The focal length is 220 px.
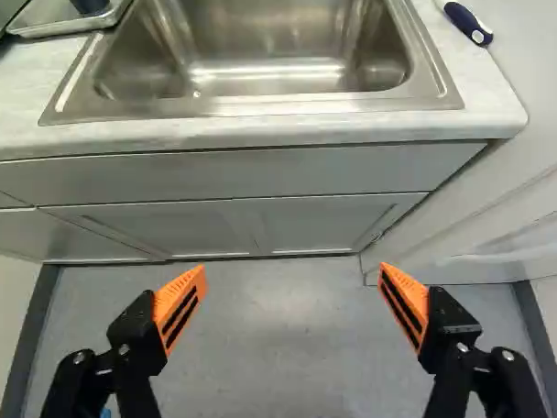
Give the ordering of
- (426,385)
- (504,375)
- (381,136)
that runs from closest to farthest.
(504,375), (381,136), (426,385)

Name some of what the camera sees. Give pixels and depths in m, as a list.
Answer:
- tabletop (265, 130): 0.318 m
- sink (265, 46): 0.636 m
- tray (72, 26): 0.426 m

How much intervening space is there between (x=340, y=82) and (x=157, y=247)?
869 millimetres

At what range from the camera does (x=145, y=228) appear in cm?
67.2

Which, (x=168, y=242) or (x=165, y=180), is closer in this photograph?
(x=165, y=180)

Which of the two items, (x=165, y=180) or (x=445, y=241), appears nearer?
(x=165, y=180)

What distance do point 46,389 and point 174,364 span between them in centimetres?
55.6

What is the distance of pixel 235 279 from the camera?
3.490 feet

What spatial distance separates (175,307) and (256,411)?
1.032m

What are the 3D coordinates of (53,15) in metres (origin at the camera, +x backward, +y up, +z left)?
(-0.482, 0.415, 0.482)

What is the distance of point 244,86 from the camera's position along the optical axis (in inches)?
25.72

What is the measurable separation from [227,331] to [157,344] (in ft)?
3.242

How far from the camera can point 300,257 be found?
1.090 metres

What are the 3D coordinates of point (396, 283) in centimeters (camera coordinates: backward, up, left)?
(-14.4, -5.1, -8.1)

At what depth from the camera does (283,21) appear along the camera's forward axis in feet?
1.928

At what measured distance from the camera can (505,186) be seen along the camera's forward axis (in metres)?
0.331

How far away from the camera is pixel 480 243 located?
1.269 ft

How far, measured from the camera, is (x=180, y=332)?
141mm
